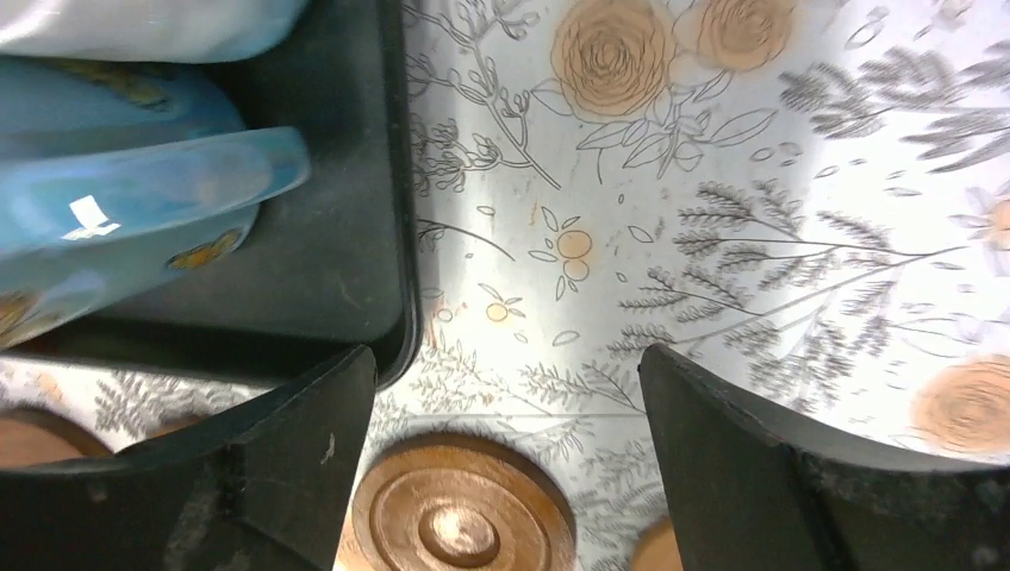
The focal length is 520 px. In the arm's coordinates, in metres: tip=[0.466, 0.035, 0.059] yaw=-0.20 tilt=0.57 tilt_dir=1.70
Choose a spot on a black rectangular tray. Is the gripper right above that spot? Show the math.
Black rectangular tray: pixel (310, 294)
Where the gripper would land: (538, 289)
Offset right in the image ≈ -0.099 m
Offset up in the image ≈ -0.008 m
Image right, in the arm's axes = (cos(yaw), sin(yaw)) = (cos(-0.20), sin(-0.20)) = (0.980, -0.199)
Image up, in the arm's axes = (-sin(yaw), cos(yaw)) = (0.199, 0.980)
Move = offset right · image right + offset up · image up = -0.099 · (0.980, -0.199) + (-0.008) · (0.199, 0.980) = (-0.099, 0.012) m
Goal = tip + move = (0.466, 0.035) + (-0.099, 0.012) = (0.367, 0.047) m
Length of the move = √((-0.099)² + 0.012²) = 0.100 m
Lined up (within 0.02 m)? 0.100 ≥ 0.02, so no
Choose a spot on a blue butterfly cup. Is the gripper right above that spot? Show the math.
Blue butterfly cup: pixel (138, 171)
Where the gripper would land: (538, 289)
Offset right in the image ≈ -0.076 m
Offset up in the image ≈ 0.055 m
Image right, in the arm's axes = (cos(yaw), sin(yaw)) = (cos(-0.20), sin(-0.20)) = (0.980, -0.199)
Image up, in the arm's axes = (-sin(yaw), cos(yaw)) = (0.199, 0.980)
Move = offset right · image right + offset up · image up = -0.076 · (0.980, -0.199) + 0.055 · (0.199, 0.980) = (-0.064, 0.069) m
Goal = tip + move = (0.466, 0.035) + (-0.064, 0.069) = (0.402, 0.104) m
Length of the move = √((-0.064)² + 0.069²) = 0.094 m
Lined up (within 0.02 m)? 0.094 ≥ 0.02, so no
